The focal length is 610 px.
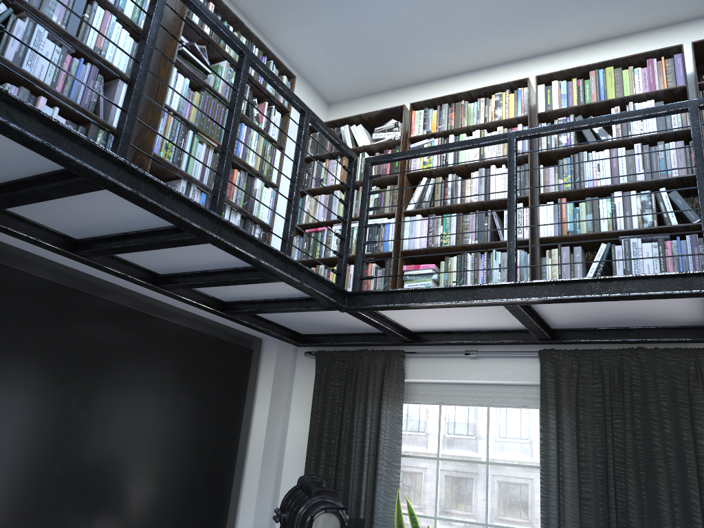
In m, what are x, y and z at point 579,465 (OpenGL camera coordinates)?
(1.20, -1.19, -3.22)

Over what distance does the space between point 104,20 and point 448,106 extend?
234 cm

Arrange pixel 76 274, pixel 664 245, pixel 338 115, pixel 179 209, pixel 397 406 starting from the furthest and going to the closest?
1. pixel 338 115
2. pixel 397 406
3. pixel 664 245
4. pixel 76 274
5. pixel 179 209

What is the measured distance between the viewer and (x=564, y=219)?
11.8ft

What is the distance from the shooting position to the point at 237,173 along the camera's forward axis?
3.66m

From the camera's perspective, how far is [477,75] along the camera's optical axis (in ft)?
15.1

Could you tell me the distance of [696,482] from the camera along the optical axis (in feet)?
9.64

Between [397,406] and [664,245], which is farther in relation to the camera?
[397,406]

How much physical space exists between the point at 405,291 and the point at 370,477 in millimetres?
1324

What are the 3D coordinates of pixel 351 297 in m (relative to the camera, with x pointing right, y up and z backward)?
(0.00, -0.32, -3.32)

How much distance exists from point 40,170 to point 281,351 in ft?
8.07

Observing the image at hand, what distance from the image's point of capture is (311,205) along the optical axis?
459 cm

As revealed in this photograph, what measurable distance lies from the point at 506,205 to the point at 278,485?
2412mm

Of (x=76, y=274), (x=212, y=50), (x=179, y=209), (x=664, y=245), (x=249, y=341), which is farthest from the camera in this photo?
(x=249, y=341)

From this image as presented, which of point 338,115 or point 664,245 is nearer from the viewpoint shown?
point 664,245

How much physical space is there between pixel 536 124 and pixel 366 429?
2.23m

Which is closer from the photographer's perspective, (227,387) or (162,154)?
(162,154)

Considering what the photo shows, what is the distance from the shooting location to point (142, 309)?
3.40 metres

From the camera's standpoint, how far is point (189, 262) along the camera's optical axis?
9.95 ft

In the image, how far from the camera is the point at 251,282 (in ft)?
9.95

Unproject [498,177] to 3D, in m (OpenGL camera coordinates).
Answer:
(0.94, 0.40, -3.90)

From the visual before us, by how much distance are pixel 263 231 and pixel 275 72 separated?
1.09 metres

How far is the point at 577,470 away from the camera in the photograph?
325 cm
